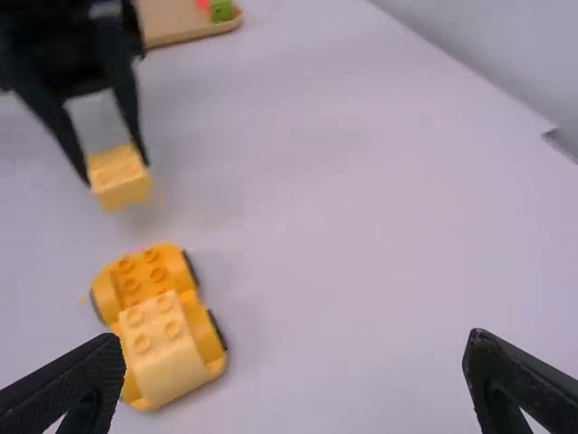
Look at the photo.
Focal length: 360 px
Q1. Compute the depth of the yellow car in camera coordinates. Roughly is fine.
A1. 21 centimeters

Q2. is the yellow block at (119, 176) thinner than 5 centimeters across
Reply YES or NO.
A2. YES

Q3. Distance of the yellow block at (119, 176) from the lens? Roughly is fine.
A3. 21 centimeters

